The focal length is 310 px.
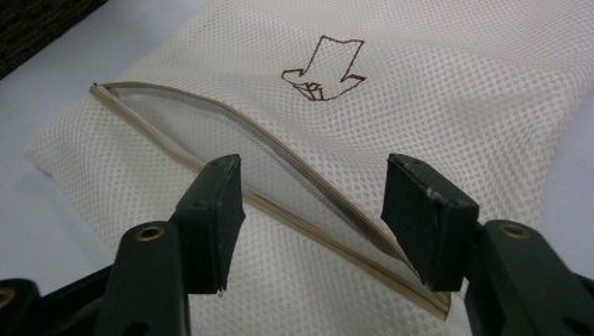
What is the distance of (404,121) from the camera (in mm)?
177

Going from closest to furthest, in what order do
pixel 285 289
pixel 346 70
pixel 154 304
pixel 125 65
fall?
pixel 154 304 < pixel 285 289 < pixel 346 70 < pixel 125 65

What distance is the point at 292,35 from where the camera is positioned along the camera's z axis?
23.4cm

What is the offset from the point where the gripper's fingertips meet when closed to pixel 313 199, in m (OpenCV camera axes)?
(-0.001, 0.009, 0.039)

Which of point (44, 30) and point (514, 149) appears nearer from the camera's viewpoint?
point (514, 149)

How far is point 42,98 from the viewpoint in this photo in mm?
256

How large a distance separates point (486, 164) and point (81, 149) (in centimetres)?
23.5

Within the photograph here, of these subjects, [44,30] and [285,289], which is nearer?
[285,289]

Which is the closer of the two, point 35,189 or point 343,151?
point 343,151

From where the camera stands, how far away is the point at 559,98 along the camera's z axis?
15.8 cm

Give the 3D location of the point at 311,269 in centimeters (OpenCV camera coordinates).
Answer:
(0.7, 4.9, 14.6)

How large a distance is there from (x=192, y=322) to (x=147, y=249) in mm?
104

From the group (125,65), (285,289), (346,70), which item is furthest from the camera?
(125,65)

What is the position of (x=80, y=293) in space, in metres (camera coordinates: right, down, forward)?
(-0.046, 0.027, 0.064)

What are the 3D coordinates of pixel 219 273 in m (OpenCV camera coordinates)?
(-0.019, 0.026, 0.074)

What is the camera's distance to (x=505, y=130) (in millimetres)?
161

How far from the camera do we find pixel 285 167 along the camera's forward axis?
0.15m

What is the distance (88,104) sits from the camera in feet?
0.64

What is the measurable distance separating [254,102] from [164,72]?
0.11 meters

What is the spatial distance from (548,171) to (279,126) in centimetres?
14.6

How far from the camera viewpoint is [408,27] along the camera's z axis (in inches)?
8.69

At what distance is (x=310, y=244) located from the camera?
152 millimetres

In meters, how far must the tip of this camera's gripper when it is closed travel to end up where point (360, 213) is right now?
0.03

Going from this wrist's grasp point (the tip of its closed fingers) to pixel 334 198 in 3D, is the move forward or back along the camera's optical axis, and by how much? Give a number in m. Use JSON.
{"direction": "forward", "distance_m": 0.031}

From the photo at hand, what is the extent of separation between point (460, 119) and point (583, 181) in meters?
0.07

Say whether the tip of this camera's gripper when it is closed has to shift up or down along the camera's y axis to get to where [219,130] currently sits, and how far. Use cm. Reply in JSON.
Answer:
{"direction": "up", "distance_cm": 2.7}

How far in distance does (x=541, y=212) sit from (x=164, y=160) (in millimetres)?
204
